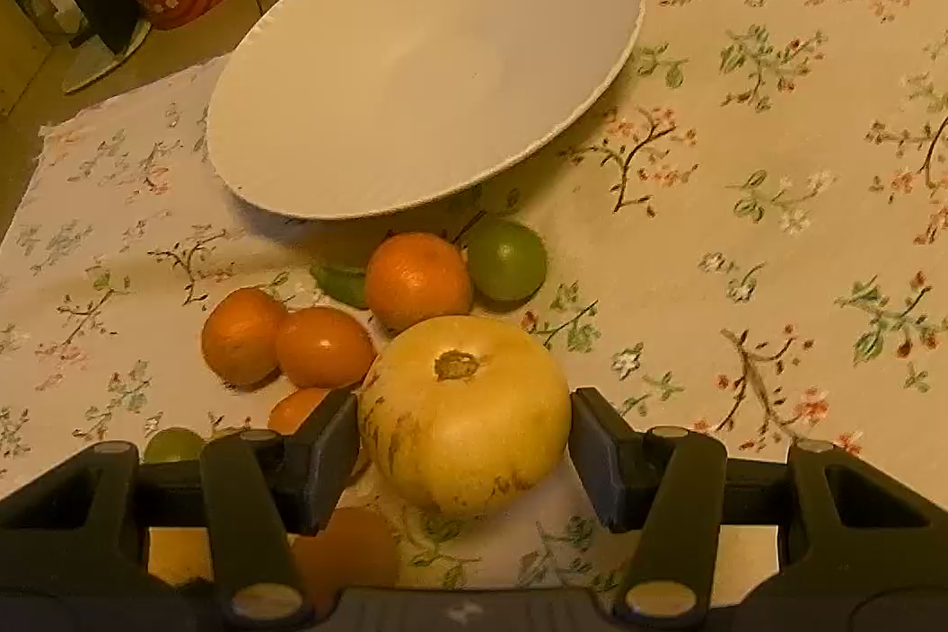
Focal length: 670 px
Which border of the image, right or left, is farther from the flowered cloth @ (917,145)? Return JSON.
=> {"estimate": "left"}
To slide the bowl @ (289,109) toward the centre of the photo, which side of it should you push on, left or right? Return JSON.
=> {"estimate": "left"}
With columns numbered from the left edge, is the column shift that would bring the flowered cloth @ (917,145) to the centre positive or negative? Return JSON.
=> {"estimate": "negative"}
